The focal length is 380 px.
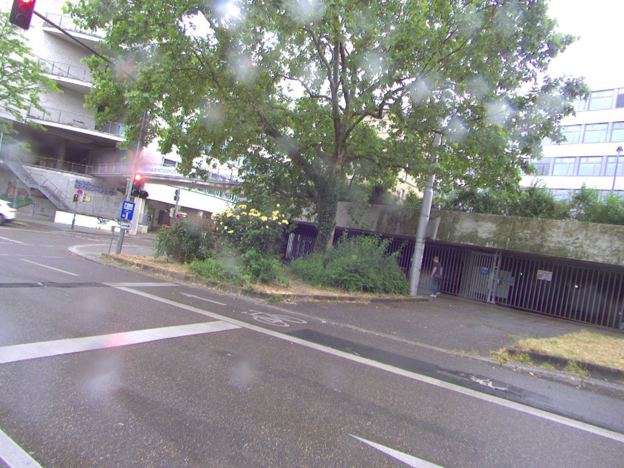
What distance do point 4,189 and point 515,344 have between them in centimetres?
4654

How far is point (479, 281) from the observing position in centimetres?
1887

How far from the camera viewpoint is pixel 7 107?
3112cm

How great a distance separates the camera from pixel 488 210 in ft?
60.4

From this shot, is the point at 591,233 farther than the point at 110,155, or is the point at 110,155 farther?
the point at 110,155

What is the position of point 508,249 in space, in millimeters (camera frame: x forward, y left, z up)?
(17083, -8884, -677)

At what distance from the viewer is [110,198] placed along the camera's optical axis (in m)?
39.3

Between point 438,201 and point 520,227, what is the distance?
14.9 ft

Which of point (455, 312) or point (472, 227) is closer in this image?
point (455, 312)

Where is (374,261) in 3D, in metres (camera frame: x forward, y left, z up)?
(13.22, -2.18, -0.93)

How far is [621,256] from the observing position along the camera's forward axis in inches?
569

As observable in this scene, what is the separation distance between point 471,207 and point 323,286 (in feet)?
33.8

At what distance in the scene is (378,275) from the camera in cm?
1338

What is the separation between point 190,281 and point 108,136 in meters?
32.9

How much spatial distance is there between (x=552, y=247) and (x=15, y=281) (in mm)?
18036

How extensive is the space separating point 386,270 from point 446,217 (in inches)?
274

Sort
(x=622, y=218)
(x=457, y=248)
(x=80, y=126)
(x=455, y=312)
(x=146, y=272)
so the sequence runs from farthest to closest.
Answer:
(x=80, y=126)
(x=457, y=248)
(x=622, y=218)
(x=455, y=312)
(x=146, y=272)

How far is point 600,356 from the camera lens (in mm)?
6683

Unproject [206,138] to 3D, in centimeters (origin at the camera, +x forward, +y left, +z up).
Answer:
(1229, 331, 287)

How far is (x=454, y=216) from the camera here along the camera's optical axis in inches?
753

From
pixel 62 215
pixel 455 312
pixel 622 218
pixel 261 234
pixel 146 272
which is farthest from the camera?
pixel 62 215

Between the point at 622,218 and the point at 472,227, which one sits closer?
the point at 622,218

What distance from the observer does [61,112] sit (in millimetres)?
39009
